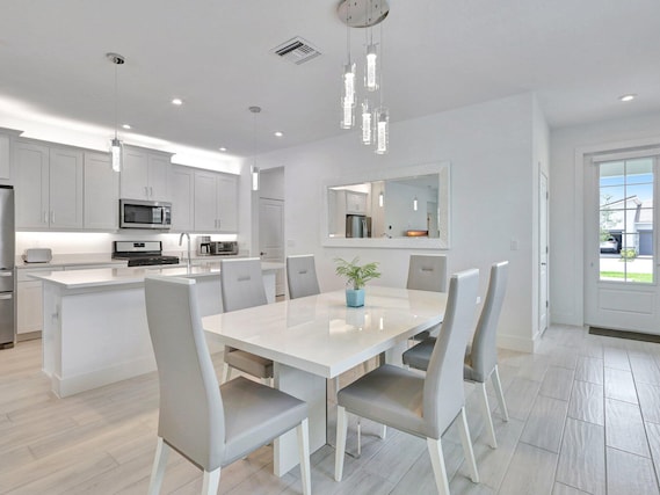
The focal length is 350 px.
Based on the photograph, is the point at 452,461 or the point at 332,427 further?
the point at 332,427

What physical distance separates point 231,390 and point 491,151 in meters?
3.47

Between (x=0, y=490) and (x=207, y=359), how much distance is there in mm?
1411

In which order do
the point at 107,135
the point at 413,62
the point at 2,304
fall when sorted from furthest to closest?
1. the point at 107,135
2. the point at 2,304
3. the point at 413,62

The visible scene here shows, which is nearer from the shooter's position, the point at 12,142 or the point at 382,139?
the point at 382,139

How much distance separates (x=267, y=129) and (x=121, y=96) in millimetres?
1727

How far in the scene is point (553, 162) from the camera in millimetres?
4755

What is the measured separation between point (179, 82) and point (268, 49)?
109cm

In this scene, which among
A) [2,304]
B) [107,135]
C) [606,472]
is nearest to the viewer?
[606,472]

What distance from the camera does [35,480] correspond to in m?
1.68

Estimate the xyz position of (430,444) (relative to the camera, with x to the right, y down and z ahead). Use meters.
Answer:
(0.41, 0.80, 1.42)

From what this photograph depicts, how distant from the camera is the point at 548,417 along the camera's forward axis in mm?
2306

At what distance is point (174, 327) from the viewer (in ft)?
3.99

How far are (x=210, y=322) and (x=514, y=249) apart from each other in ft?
10.2

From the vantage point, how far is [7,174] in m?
3.83

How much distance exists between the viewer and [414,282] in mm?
3253

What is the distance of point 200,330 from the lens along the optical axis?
117 cm

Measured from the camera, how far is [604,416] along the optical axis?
234 cm

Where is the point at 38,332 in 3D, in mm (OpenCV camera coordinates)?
(-3450, 1003, 4076)

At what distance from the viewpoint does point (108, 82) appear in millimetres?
3216

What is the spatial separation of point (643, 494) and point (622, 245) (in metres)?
3.79

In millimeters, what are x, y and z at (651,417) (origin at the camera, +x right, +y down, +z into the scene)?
(2104, 1118, 2318)

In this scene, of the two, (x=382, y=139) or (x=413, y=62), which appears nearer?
(x=382, y=139)
